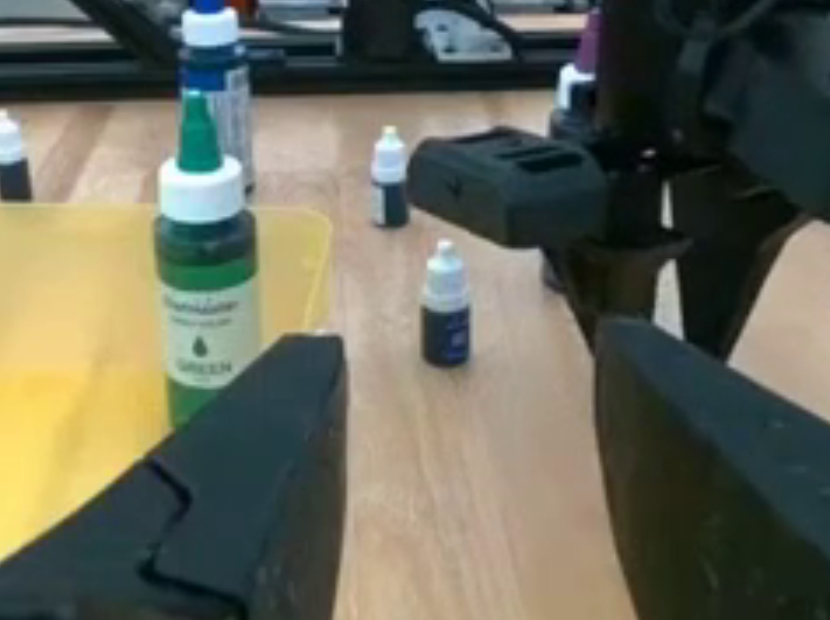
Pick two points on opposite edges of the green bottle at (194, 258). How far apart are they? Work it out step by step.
Actual size ≈ 3.3 cm
Edge pixels: (155, 260), (257, 255)
Size in the image = √((257 − 155)² + (260 − 255)²) = 102 px
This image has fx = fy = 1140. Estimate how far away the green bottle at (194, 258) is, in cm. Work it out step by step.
Depth = focal length × actual size / size in the image = 1140 × 3.3 / 102 = 36.9 cm
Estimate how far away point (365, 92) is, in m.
0.741
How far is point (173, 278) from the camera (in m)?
0.370
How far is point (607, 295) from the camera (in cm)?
35.9
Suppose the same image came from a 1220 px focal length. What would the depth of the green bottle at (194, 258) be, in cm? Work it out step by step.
Depth = focal length × actual size / size in the image = 1220 × 3.3 / 102 = 39.5 cm
